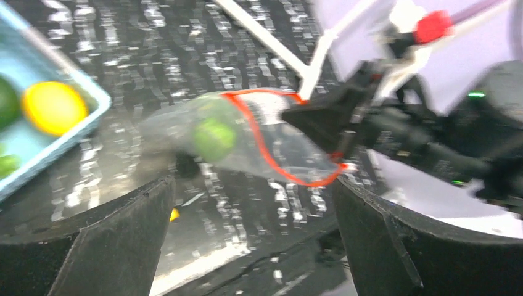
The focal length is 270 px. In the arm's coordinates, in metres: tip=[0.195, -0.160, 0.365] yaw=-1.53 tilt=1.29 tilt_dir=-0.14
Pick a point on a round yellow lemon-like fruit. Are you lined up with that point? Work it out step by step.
Round yellow lemon-like fruit: at (54, 106)
Where the gripper would land if lowered straight down: (140, 226)
Gap right in the image ≈ -0.143 m
Gap up in the image ≈ 0.147 m
Image right, in the arm's axes = (cos(yaw), sin(yaw)) = (cos(-1.53), sin(-1.53)) = (0.041, -0.999)
Image up, in the arm's axes = (-sin(yaw), cos(yaw)) = (0.999, 0.041)
Move = gap right × image right + gap up × image up = -0.143 × (0.041, -0.999) + 0.147 × (0.999, 0.041) = (0.141, 0.149) m
New position = tip + move = (0.195, -0.160) + (0.141, 0.149) = (0.336, -0.011) m
Length of the move = √(0.141² + 0.149²) = 0.205 m
Lined up (within 0.02 m)? 0.205 ≥ 0.02, so no
